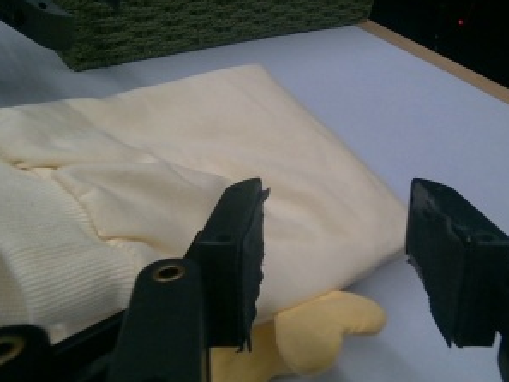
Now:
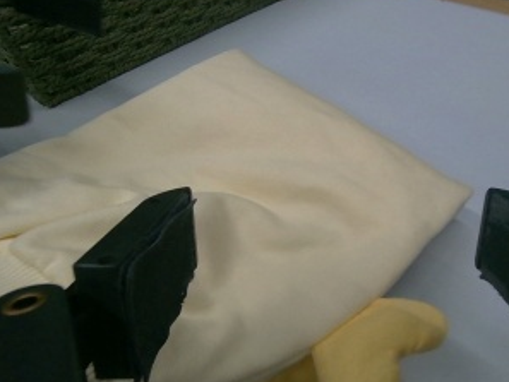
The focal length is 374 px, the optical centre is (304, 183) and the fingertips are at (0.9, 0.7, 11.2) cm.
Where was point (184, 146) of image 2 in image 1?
[199, 133]
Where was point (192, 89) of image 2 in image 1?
[217, 88]
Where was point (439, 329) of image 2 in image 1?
[378, 320]
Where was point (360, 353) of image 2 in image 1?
[314, 324]
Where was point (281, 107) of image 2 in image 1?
[289, 121]
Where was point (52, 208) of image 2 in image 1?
[89, 152]
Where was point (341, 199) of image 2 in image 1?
[323, 207]
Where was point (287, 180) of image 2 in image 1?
[282, 182]
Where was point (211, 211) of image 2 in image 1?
[213, 189]
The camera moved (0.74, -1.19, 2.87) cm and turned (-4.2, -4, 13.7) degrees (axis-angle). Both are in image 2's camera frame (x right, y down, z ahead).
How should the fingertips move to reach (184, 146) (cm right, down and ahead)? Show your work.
Same point in image 1: (199, 133)
Lens distortion: small
With the camera's turn undone = (199, 133) rotated by (4.2, 4, -13.7) degrees = (214, 129)
Disparity in x = 214 - 184 = 30 px
Pixels from centre = 214 - 304 = -90 px
Depth = (focal length * move right - pixels from centre * move ahead) / disparity = (374 * 0.74 - (-90) * 2.87) / 30 = (276.76 - (-258.3)) / 30 = 535.06 / 30 = 17.8 cm
Right of the camera = (x - centre x) * depth / focal length = (184 - 304) * 17.8 / 374 = -5.7 cm
Down from the camera = (y - centre y) * depth / focal length = (146 - 183) * 17.8 / 374 = -1.8 cm
From the fingertips = (right, down, depth) - fingertips = (-5.7, -1.8, 17.8) - (0.9, 0.7, 11.2) = (-6.6, -2.5, 6.6) cm
Between the fingers? no
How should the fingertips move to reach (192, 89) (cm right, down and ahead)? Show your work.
Same point in image 1: (217, 88)
Lens distortion: small
With the camera's turn undone = (217, 88) rotated by (4.2, 4, -13.7) degrees = (219, 81)
Disparity in x = 219 - 192 = 27 px
Pixels from centre = 219 - 304 = -85 px
Depth = (focal length * move right - pixels from centre * move ahead) / disparity = (374 * 0.74 - (-85) * 2.87) / 27 = (276.76 - (-243.95)) / 27 = 520.71 / 27 = 19.3 cm
Right of the camera = (x - centre x) * depth / focal length = (192 - 304) * 19.3 / 374 = -5.8 cm
Down from the camera = (y - centre y) * depth / focal length = (89 - 183) * 19.3 / 374 = -4.9 cm
From the fingertips = (right, down, depth) - fingertips = (-5.8, -4.9, 19.3) - (0.9, 0.7, 11.2) = (-6.7, -5.6, 8.1) cm
Between the fingers? no
